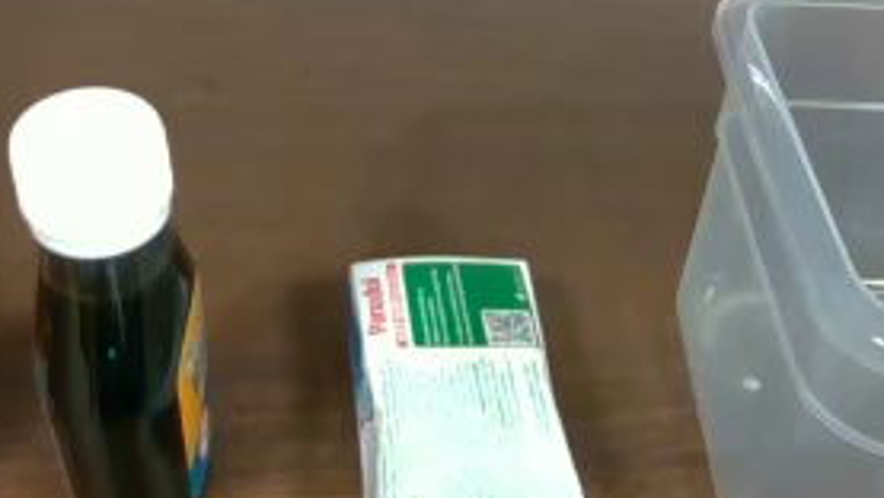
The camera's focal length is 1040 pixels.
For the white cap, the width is 29 mm.
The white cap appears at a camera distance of 196 mm.
